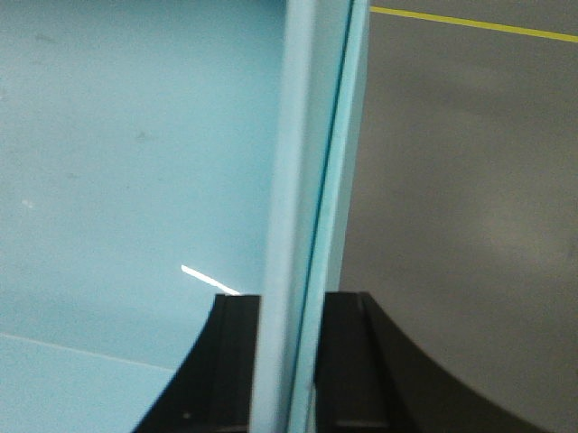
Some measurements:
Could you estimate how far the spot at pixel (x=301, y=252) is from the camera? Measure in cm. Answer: Approximately 8.8 centimeters.
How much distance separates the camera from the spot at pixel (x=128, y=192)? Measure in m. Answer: Approximately 0.212 meters.
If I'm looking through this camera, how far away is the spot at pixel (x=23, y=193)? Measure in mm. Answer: Approximately 217 millimeters.
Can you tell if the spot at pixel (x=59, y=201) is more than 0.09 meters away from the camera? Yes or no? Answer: Yes.
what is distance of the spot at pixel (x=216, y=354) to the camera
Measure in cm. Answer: Approximately 8.7 centimeters.
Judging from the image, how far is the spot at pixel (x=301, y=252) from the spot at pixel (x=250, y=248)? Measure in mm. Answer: Approximately 119 millimeters.
